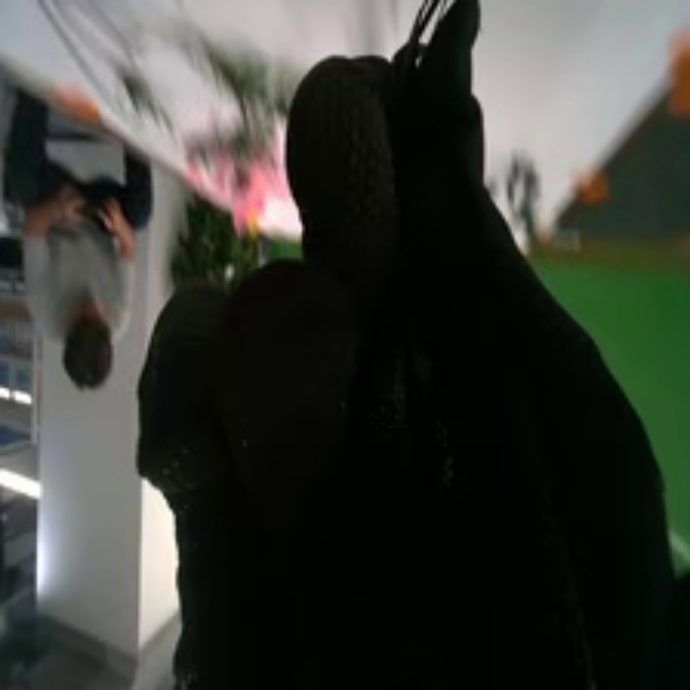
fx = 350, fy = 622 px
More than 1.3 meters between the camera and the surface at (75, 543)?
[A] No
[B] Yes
B
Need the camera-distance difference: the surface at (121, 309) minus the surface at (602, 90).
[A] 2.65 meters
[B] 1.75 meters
B
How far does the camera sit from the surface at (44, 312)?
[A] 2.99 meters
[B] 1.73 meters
B
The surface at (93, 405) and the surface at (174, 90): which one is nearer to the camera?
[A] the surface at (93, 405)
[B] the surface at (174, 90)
B
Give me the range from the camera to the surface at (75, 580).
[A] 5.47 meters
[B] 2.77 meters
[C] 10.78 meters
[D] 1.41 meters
B
